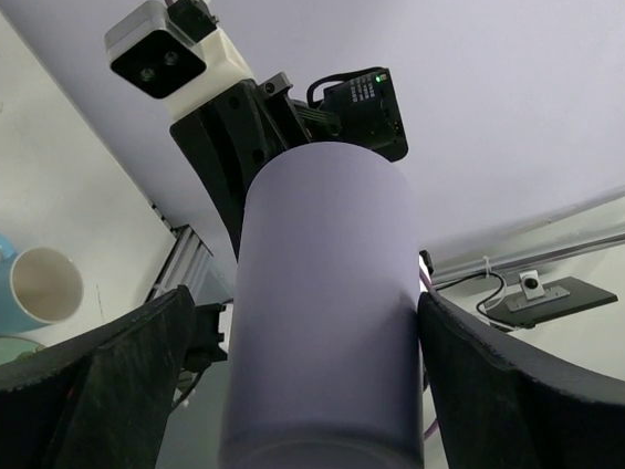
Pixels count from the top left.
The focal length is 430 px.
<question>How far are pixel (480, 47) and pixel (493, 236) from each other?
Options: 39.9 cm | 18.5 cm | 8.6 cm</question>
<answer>39.9 cm</answer>
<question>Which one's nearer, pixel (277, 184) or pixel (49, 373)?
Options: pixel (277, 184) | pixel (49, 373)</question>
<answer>pixel (49, 373)</answer>
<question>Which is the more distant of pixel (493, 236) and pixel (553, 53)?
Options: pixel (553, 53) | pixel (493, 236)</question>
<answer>pixel (493, 236)</answer>
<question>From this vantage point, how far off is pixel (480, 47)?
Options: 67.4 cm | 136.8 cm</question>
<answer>67.4 cm</answer>
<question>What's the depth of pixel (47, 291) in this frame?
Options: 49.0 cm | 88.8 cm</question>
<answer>49.0 cm</answer>
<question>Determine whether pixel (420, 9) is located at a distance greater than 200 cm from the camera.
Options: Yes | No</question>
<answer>No</answer>
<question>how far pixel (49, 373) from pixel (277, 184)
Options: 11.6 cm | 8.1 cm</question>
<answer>11.6 cm</answer>
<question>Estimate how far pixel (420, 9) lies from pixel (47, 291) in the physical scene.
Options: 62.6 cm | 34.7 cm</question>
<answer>62.6 cm</answer>
